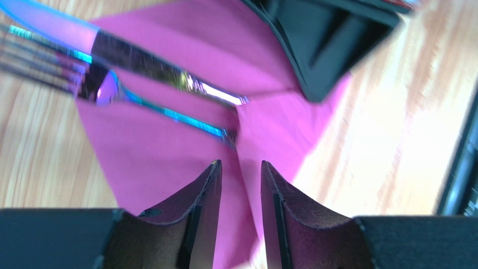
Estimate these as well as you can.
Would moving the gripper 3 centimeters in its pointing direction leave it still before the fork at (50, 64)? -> Yes
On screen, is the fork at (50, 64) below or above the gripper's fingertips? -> The fork at (50, 64) appears above the gripper's fingertips in the picture.
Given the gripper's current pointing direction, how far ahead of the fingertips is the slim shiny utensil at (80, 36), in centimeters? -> 6.6 centimeters along the approach axis.
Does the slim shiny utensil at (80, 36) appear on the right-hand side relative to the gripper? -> No
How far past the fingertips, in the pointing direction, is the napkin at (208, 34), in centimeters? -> 8.3 centimeters forward.
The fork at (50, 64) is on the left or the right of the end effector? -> Going by the photo, left.
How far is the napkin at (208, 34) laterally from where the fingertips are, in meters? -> Just about 0.024 meters left.
